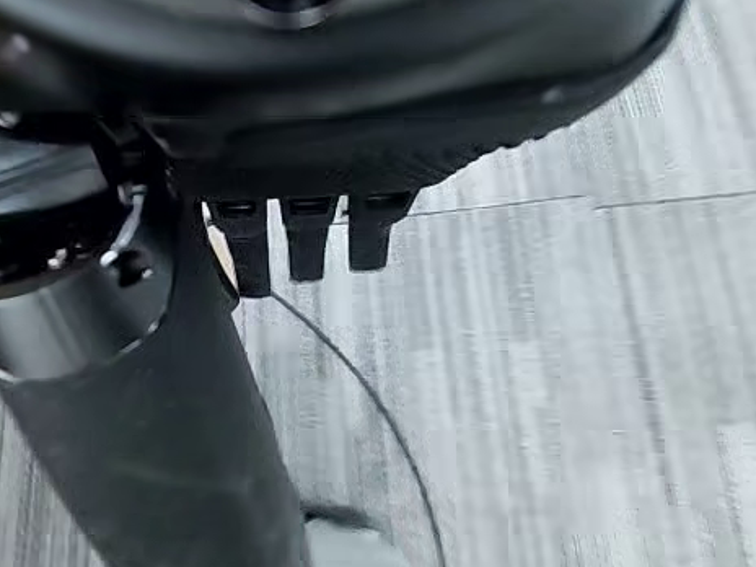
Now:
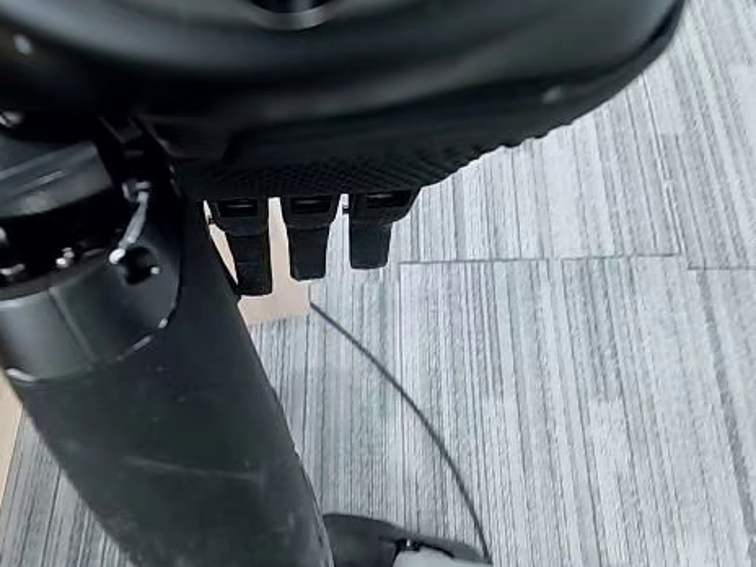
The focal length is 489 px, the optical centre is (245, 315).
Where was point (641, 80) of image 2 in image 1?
hidden
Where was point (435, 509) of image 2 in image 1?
[374, 460]
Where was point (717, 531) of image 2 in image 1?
[631, 454]
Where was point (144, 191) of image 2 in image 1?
on the gripper
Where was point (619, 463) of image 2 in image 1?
[538, 399]
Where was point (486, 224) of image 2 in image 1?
hidden
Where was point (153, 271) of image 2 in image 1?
on the gripper
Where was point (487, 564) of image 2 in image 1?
[425, 507]
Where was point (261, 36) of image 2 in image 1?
on the gripper
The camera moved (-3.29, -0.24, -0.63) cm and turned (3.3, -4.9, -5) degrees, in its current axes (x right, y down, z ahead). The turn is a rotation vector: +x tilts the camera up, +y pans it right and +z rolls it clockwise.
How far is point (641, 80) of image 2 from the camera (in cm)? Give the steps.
Same point in image 1: hidden, so can't triangulate
Depth by eye ≈ 66.3 cm
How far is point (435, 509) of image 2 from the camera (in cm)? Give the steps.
Same point in image 1: (374, 460)
Lens distortion: small
Corrected for the turn = (374, 460) rotated by (-3.3, 4.9, 5) degrees = (408, 509)
Shift in x = 408 - 435 = -27 px
Pixels from centre = 408 - 245 = 163 px
Depth = (focal length · move right - pixels from centre · move ahead) / shift = (489 · (-3.29) - 163 · (-0.63)) / (-27) = (-1608.81 - (-102.69)) / (-27) = -1506.12 / (-27) = 55.8 cm
